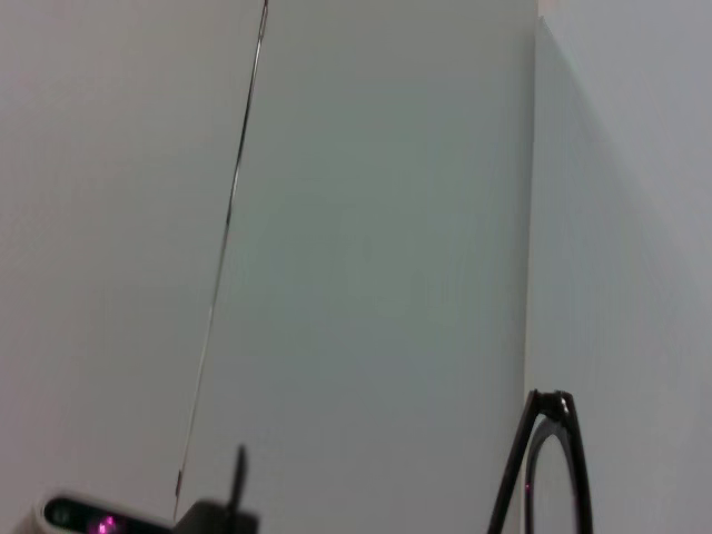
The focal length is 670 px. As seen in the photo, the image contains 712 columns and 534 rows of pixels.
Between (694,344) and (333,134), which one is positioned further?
(333,134)

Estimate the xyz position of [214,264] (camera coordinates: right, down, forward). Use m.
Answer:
(-0.162, -0.005, 0.730)

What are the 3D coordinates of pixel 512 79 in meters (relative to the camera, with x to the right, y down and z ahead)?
(0.194, -0.247, 0.883)

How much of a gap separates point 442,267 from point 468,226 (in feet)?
0.21

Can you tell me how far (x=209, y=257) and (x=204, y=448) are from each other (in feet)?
0.66

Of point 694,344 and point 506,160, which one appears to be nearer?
point 694,344

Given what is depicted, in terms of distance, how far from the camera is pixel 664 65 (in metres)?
0.62

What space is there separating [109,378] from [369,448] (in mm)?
281

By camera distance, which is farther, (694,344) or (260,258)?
(260,258)

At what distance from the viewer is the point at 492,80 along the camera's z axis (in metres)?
0.87

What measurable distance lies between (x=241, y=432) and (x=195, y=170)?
0.29m

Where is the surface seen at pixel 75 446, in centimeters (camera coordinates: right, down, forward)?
(-27.8, 17.2, 65.5)

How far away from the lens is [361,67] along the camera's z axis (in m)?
0.82

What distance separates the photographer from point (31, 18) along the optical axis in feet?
2.36

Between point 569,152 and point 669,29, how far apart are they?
181mm

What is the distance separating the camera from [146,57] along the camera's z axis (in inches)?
29.42

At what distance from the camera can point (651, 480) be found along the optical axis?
0.57m

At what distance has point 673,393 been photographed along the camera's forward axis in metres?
0.55

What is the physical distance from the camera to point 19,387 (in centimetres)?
65.3

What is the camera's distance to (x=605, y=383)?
0.65m

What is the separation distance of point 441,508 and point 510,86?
53.0cm
